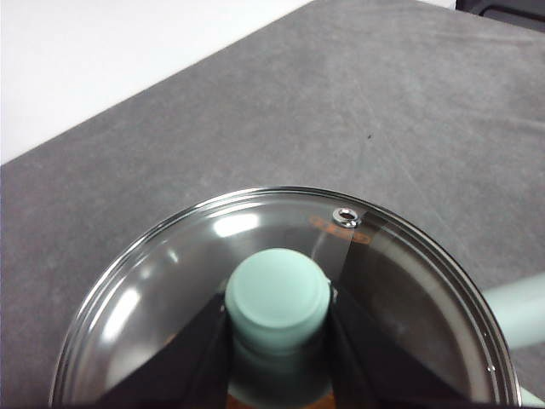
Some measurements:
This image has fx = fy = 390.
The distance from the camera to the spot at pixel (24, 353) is 29.0 cm.
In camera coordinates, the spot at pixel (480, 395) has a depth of 13.3 cm.
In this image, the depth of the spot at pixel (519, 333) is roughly 17.5 cm.
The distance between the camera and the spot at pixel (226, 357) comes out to 9.7 cm.
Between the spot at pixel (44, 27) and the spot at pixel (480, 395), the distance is 47.9 cm.
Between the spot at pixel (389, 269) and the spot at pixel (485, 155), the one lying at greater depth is the spot at pixel (485, 155).
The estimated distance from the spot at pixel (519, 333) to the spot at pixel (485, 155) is 28.6 cm.
